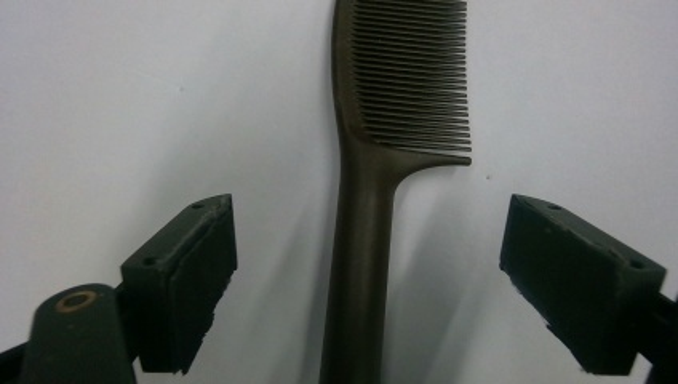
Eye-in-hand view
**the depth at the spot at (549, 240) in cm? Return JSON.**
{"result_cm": 7.8}

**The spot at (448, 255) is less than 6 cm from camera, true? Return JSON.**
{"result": false}

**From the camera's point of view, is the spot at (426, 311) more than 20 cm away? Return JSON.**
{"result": false}

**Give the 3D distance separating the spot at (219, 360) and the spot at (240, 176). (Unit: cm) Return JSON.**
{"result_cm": 6.8}

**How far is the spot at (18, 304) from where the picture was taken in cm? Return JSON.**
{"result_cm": 13.3}

